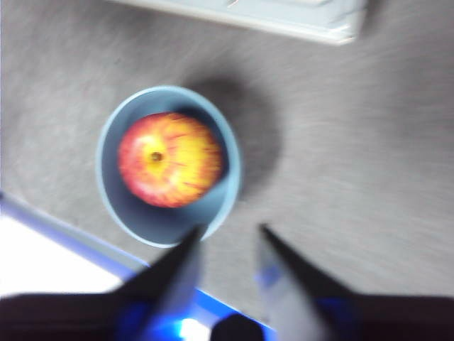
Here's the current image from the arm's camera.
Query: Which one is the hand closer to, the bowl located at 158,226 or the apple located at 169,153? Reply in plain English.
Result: The apple is closer.
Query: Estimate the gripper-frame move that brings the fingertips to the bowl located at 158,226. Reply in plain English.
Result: Move 6.0 cm to the left, 6.7 cm down and 11.3 cm forward.
